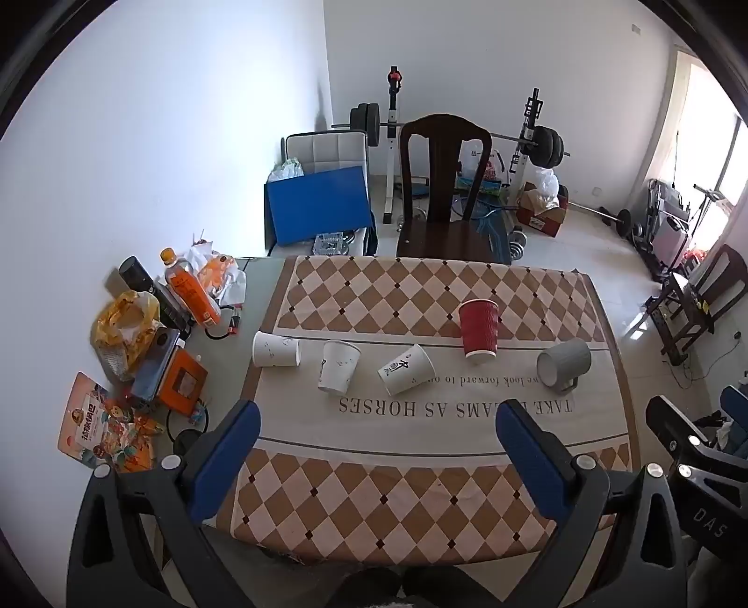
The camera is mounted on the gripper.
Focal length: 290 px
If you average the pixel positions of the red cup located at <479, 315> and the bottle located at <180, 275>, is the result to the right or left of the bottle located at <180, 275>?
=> Right
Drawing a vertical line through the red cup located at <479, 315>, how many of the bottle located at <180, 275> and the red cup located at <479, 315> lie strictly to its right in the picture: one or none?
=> None
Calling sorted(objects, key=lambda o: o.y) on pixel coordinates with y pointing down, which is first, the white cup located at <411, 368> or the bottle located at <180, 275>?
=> The bottle
